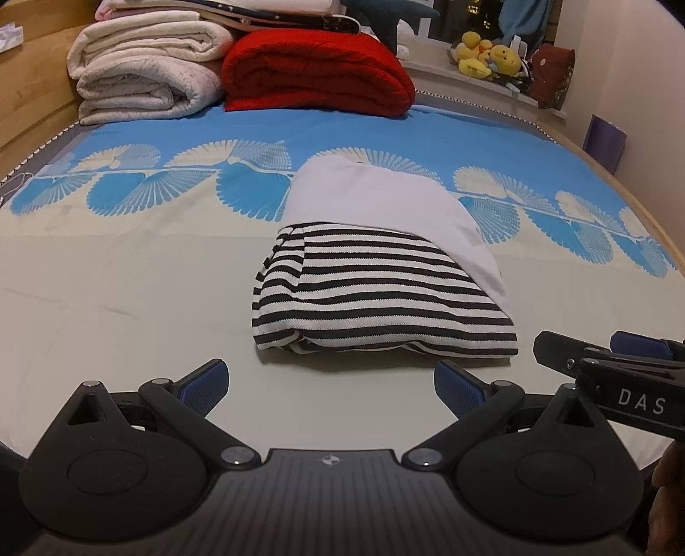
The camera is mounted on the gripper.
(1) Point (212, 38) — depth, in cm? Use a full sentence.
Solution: From the lens, point (212, 38) is about 66 cm away.
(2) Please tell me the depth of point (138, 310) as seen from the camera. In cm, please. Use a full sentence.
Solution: Seen from the camera, point (138, 310) lies at a depth of 31 cm.
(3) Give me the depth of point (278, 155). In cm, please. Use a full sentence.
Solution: Looking through the camera, point (278, 155) is about 59 cm away.
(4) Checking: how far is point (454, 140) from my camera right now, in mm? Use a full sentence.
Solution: Seen from the camera, point (454, 140) lies at a depth of 775 mm.
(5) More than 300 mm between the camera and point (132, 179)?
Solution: Yes.
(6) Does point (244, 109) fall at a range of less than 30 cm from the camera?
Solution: No.
